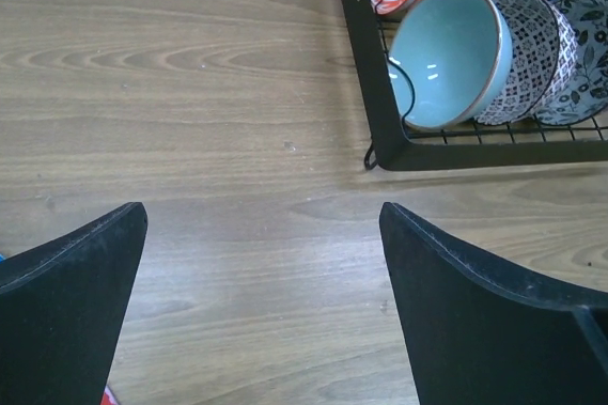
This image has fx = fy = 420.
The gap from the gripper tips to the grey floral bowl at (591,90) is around 34.3 cm.
